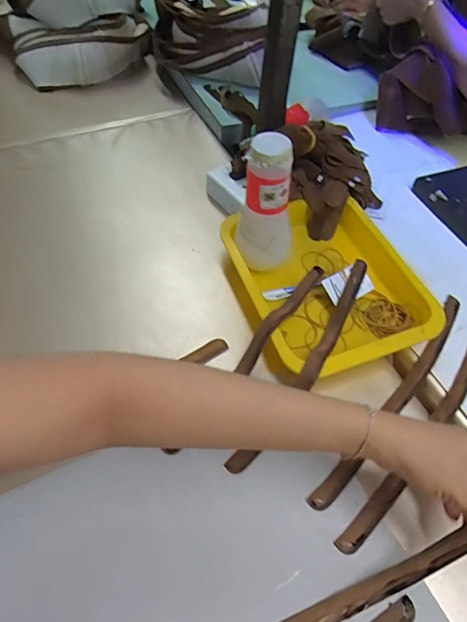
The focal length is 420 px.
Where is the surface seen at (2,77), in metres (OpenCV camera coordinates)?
(-0.483, -0.488, 0.875)

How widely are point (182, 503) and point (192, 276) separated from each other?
0.276 metres

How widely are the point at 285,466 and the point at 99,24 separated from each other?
0.849 metres

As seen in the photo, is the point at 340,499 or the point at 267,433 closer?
the point at 267,433

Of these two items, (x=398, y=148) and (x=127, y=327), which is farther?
(x=398, y=148)

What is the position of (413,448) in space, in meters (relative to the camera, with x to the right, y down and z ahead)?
(0.131, 0.100, 0.305)

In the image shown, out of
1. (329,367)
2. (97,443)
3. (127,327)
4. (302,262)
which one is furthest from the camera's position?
(302,262)

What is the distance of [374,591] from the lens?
343 millimetres

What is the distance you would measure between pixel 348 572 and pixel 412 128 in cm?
70.6

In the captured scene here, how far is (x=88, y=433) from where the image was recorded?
0.274 metres

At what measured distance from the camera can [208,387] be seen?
30.5 cm

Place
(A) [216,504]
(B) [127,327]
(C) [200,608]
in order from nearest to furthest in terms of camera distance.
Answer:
(C) [200,608] → (A) [216,504] → (B) [127,327]

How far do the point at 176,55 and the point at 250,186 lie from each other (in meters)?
0.484

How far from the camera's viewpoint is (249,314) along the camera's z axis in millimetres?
516

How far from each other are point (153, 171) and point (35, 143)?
8.24 inches

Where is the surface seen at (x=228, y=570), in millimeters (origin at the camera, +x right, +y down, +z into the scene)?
(-4, 222, 358)

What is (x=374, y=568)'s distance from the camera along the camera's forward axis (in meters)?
0.361

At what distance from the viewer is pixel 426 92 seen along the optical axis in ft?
2.245

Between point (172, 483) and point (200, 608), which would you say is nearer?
point (200, 608)

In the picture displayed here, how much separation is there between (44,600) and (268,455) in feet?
0.720

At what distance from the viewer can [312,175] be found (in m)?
0.589

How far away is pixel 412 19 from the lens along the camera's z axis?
2.366ft

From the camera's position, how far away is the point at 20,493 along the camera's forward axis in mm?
374
